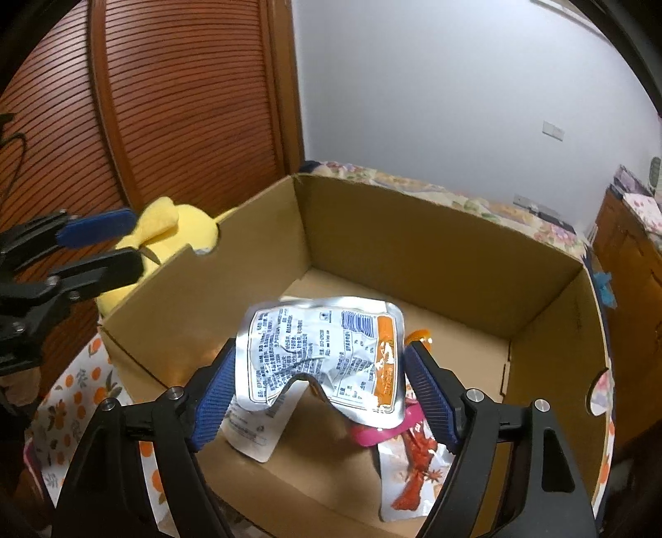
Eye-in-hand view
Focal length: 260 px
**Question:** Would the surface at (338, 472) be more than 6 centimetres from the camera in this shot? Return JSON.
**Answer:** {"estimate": true}

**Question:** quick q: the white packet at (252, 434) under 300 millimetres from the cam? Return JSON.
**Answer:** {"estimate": true}

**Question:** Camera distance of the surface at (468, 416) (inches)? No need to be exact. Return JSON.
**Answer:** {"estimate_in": 2}

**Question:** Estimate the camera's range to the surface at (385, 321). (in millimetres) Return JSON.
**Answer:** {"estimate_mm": 118}

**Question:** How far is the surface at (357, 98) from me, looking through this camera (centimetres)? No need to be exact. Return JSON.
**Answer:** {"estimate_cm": 155}

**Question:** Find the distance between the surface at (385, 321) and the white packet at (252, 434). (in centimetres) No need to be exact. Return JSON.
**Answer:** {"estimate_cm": 14}

